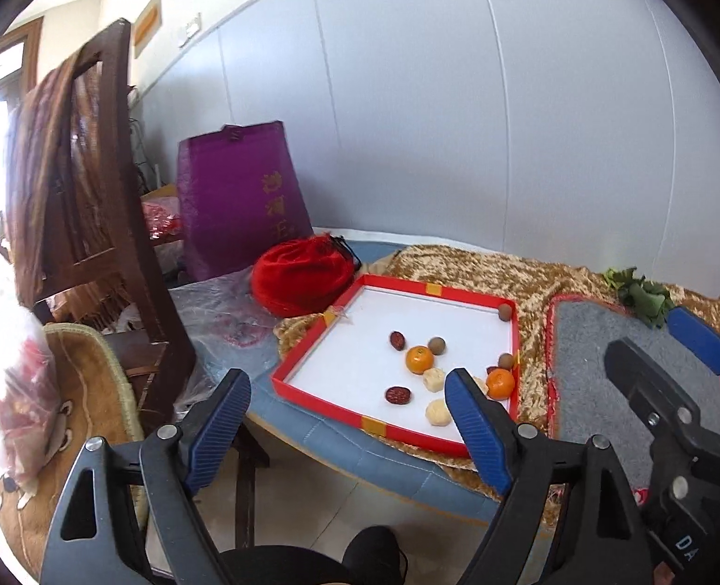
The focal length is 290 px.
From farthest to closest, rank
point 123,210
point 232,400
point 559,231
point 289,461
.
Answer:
point 289,461 > point 559,231 > point 123,210 > point 232,400

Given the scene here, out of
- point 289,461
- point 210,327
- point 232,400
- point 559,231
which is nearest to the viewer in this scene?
point 232,400

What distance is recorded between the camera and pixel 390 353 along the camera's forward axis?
367 millimetres

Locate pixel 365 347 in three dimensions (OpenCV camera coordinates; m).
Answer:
(0.008, 0.073, 0.378)

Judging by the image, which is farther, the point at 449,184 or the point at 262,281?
the point at 449,184

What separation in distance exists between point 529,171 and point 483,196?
0.385 ft

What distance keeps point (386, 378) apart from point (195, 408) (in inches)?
10.80

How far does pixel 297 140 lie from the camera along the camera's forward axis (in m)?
0.68

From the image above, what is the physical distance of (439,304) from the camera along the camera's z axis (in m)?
0.45

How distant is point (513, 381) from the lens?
0.913 feet

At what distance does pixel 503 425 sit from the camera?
0.247 feet

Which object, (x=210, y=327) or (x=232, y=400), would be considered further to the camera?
(x=210, y=327)

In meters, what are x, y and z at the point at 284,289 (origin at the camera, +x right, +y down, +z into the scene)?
(-0.113, -0.004, 0.424)

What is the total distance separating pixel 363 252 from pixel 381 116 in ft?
1.02

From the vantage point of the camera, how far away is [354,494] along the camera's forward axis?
52.2 cm

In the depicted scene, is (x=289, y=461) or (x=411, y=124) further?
(x=289, y=461)

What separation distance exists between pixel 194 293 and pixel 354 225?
44.3 centimetres

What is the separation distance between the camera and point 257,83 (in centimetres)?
62.8

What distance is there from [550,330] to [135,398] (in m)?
0.55

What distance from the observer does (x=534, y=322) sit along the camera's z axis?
0.39 metres

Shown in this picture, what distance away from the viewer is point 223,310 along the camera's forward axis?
43.6 centimetres

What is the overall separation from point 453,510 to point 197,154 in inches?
23.36

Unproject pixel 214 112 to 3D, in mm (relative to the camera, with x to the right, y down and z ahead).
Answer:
(-494, -622, 754)
